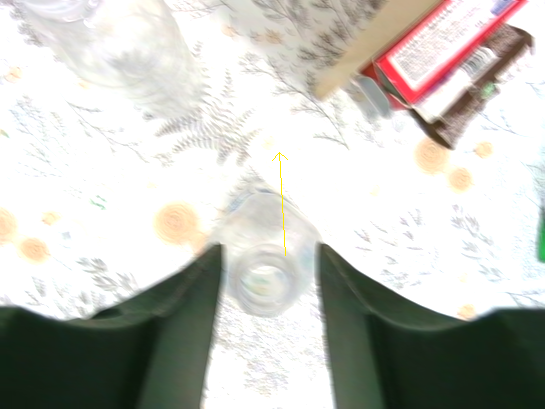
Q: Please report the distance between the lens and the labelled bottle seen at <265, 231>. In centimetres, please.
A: About 19 cm
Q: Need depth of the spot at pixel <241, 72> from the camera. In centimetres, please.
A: About 31 cm
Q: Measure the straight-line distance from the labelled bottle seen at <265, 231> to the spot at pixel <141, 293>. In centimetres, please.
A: About 10 cm
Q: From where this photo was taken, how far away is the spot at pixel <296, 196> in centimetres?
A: About 33 cm
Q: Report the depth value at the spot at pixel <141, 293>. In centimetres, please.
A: About 9 cm
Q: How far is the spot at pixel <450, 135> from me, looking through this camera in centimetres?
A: About 32 cm
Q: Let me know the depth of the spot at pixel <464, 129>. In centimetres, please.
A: About 32 cm
